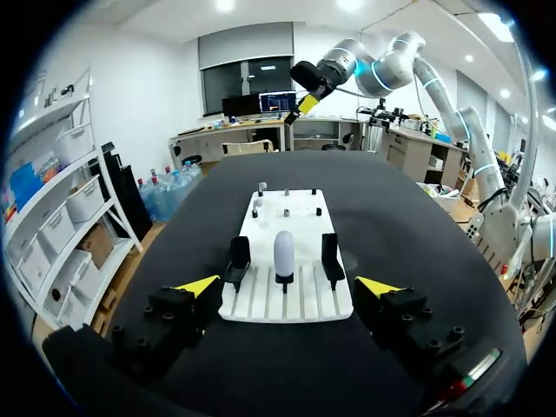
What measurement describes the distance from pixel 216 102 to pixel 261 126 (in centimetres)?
122.0

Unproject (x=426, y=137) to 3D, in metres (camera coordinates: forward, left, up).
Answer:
(1.526, -1.627, 0.864)

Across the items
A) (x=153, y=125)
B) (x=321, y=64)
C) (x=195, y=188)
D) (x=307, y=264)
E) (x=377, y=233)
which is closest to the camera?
(x=307, y=264)

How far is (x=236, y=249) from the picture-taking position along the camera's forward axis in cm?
23.1

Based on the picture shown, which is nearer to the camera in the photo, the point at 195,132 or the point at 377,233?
the point at 377,233

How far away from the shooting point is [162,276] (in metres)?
0.229

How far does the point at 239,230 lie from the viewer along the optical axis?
12.71 inches

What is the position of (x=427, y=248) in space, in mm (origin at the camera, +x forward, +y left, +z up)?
(249, -250, -63)

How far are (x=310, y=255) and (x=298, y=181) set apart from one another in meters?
0.270

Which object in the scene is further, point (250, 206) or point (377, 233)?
point (250, 206)

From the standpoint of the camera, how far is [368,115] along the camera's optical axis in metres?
1.967

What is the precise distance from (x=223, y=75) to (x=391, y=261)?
3.255m

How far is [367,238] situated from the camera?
11.25 inches

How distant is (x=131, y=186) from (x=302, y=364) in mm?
1869

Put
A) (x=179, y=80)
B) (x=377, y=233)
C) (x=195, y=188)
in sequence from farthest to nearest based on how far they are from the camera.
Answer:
(x=179, y=80) > (x=195, y=188) > (x=377, y=233)

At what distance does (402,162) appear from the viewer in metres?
1.594

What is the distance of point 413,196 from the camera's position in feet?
1.300

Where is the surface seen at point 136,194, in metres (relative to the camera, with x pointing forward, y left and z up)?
(1.319, 1.439, 0.174)

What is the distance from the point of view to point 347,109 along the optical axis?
2.338 metres

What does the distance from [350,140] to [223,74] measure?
227.5cm

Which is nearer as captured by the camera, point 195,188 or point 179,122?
point 195,188

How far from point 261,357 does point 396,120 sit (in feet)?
7.556

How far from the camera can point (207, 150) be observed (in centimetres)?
271.2
